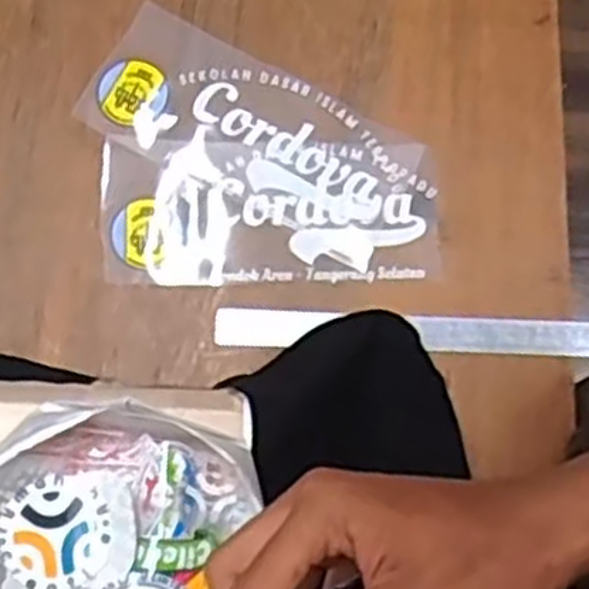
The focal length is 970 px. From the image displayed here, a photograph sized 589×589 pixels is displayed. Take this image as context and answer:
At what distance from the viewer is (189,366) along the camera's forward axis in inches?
27.28

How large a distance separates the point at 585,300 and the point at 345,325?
0.947m

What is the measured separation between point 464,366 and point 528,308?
2.62 inches

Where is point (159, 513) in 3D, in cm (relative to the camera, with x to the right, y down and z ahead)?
(-6.8, 10.9, 49.1)

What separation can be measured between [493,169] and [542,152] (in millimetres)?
43

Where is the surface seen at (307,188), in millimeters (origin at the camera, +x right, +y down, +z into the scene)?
(10, -80, 719)

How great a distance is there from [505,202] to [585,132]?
0.938m

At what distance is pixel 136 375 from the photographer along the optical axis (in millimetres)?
689

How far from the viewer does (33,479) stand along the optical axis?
0.493 metres

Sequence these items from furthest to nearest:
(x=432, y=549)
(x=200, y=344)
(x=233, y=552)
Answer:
(x=200, y=344) → (x=233, y=552) → (x=432, y=549)

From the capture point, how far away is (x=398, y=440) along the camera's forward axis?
25.93 inches

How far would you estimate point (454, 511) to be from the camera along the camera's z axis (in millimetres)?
351

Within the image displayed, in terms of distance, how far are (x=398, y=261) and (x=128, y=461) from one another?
29.0 cm

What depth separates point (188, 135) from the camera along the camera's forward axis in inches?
28.42

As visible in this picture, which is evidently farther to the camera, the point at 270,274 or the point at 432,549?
the point at 270,274

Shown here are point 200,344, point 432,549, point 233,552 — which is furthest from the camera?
point 200,344

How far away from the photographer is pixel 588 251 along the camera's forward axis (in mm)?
1545

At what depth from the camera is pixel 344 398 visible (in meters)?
0.653

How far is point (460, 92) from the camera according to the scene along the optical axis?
74.0cm

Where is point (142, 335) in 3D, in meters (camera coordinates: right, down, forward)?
(-0.109, 0.029, 0.695)

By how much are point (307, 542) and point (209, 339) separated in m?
0.348

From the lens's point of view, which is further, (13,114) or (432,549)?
(13,114)

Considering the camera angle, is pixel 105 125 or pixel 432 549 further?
pixel 105 125
